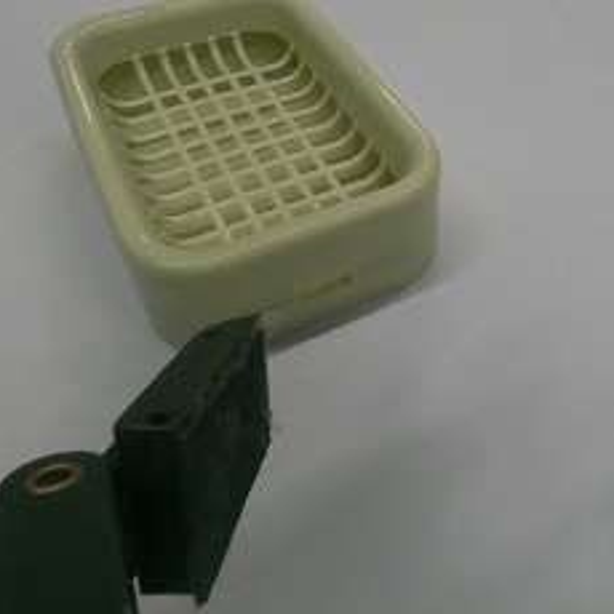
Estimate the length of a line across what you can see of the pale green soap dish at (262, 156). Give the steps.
Real size ≈ 8.3 cm
Edge pixels: (107, 207), (390, 96)
Size in the image = √((390 − 107)² + (207 − 96)²) = 304 px
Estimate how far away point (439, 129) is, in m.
0.211
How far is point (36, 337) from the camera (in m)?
0.153
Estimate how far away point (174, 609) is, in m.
0.118
